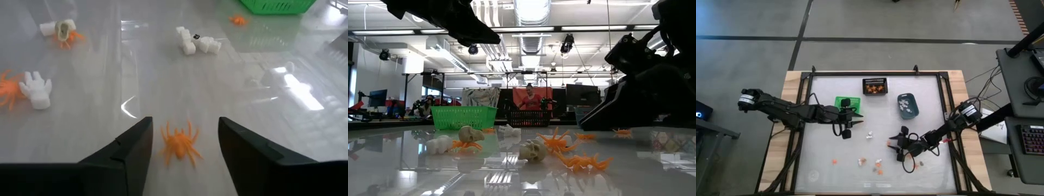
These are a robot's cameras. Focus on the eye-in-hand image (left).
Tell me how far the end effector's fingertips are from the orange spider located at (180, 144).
The gap is 0.016 m.

